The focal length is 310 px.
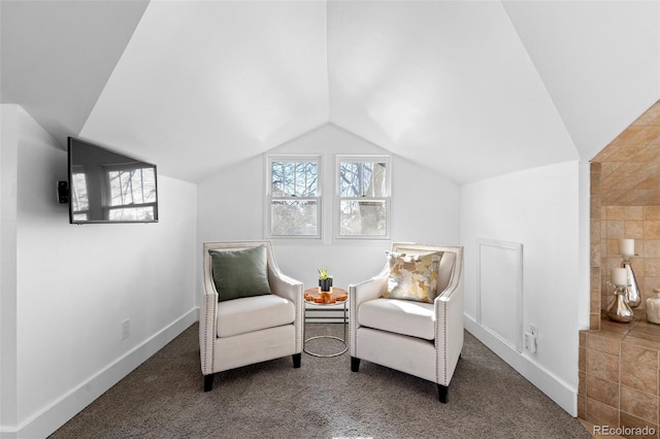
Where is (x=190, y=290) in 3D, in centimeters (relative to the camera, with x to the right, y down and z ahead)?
(-151, 76, 331)

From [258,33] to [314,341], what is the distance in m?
2.48

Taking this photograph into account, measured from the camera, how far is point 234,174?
136 inches

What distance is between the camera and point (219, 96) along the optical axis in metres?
2.04

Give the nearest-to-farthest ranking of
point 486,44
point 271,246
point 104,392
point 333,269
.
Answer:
point 486,44, point 104,392, point 271,246, point 333,269

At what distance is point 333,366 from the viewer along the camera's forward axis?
94.3 inches

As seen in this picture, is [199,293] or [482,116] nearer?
[482,116]

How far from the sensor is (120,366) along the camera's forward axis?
2.16m

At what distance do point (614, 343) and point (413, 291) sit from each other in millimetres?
1153

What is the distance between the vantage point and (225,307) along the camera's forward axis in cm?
220

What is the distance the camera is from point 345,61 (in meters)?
2.10

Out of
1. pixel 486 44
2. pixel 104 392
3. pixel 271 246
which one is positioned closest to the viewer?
pixel 486 44

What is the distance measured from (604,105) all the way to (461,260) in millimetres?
1306

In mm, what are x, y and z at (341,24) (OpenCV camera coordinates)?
(68, -1125, 1763)

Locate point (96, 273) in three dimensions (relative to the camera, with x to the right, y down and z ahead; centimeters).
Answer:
(-152, 35, 199)

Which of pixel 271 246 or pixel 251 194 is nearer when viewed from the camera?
pixel 271 246

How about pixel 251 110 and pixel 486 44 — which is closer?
pixel 486 44

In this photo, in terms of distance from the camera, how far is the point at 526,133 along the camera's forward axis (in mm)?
1939

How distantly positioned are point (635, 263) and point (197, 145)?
3.48 meters

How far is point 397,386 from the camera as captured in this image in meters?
2.10

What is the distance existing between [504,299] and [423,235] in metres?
1.13

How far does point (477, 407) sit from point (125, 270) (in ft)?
8.43

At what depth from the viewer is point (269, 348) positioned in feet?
7.34
